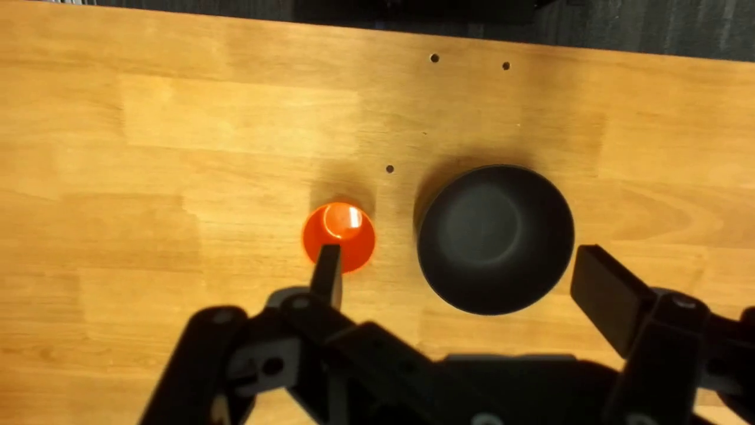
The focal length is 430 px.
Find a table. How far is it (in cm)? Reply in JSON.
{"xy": [177, 148], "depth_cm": 50.2}
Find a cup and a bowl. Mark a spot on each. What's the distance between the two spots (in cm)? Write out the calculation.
Cup: pixel (345, 232), depth: about 52.9 cm
Bowl: pixel (495, 239), depth: about 52.7 cm
Gap in the image plane: about 18.3 cm
Depth gap = 52.9 - 52.7 = 0.2 cm
Total distance = sqrt(gap in the image plane^2 + depth gap^2) = sqrt(18.3^2 + 0.2^2) = 18.3 cm
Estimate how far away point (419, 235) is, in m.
0.47
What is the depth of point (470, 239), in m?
0.53
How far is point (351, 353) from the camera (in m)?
0.09
